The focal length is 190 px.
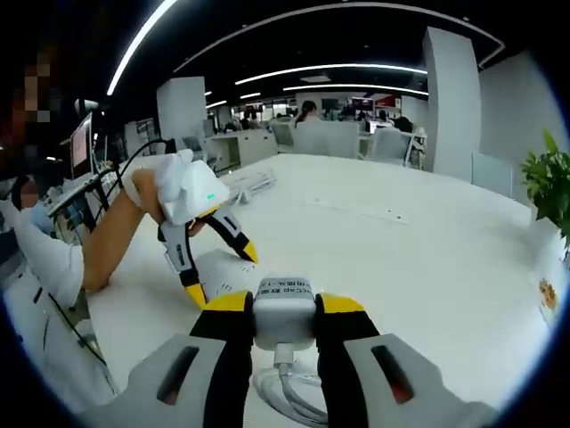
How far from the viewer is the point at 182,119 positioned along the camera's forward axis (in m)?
3.725

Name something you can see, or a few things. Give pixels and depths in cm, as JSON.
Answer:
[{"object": "charger", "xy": [285, 312], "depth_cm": 8.8}, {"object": "power strip", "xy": [218, 272], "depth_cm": 25.7}, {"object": "desk", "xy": [401, 259], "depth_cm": 28.2}]

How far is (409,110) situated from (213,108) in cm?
539.3

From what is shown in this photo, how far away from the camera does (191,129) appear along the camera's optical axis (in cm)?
398.3

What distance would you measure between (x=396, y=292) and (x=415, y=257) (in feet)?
0.327

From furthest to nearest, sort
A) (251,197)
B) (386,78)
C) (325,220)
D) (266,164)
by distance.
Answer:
(386,78) → (266,164) → (251,197) → (325,220)

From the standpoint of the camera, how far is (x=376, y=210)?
0.438 m

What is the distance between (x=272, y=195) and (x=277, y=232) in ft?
0.641

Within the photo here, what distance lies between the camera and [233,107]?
15.424 feet

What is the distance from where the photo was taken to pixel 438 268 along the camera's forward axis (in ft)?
0.791

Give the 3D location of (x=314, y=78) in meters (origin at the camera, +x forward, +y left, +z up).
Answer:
(4.065, -0.808, 3.587)

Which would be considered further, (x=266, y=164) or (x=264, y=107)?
(x=264, y=107)

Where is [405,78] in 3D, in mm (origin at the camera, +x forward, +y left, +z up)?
(3044, -3028, 3375)

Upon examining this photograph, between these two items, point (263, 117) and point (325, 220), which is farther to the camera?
point (263, 117)

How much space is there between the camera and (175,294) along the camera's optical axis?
9.69 inches

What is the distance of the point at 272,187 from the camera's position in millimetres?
621

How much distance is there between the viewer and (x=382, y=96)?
3.812 meters

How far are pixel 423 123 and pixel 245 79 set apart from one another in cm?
480.4
